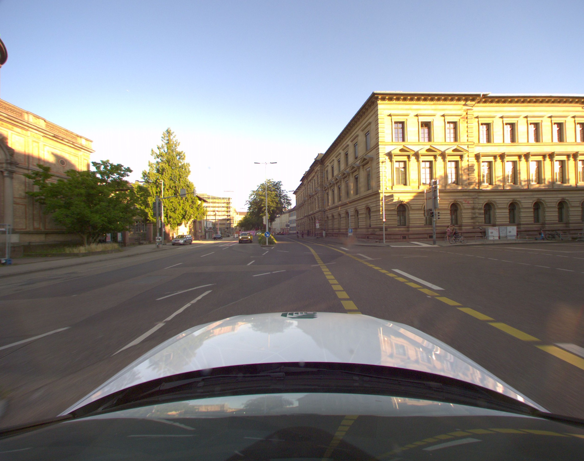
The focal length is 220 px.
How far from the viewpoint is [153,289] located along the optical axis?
20.1 ft

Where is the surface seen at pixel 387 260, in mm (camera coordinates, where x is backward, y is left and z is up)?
(-11064, -4635, -1548)

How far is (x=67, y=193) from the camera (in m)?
16.5

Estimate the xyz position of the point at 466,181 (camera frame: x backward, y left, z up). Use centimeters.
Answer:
(-2502, -1956, 544)

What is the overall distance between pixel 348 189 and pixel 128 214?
2712 cm

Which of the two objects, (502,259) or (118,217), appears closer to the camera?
(502,259)

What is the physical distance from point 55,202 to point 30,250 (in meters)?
4.53

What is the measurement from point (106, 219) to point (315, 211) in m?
40.3

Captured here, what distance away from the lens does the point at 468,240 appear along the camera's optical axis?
68.1 ft

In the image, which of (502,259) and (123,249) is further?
(123,249)

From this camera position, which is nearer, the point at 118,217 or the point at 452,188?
the point at 118,217

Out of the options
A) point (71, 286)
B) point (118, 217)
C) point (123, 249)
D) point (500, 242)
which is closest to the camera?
point (71, 286)

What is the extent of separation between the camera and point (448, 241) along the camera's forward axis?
75.8 feet

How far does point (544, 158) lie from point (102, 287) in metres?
41.3

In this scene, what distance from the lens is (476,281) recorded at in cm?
641

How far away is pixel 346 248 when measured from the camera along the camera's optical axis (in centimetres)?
1857

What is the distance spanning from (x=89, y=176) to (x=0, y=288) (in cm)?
1594

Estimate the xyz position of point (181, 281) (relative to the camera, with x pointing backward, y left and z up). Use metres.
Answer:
(-6.98, 3.66, -1.65)

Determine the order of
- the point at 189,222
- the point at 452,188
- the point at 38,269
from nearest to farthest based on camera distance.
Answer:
the point at 38,269, the point at 452,188, the point at 189,222

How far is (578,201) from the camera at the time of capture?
85.0ft

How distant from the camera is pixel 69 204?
16060 millimetres

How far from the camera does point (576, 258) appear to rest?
10.8 metres

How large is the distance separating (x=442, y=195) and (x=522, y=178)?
1030 cm
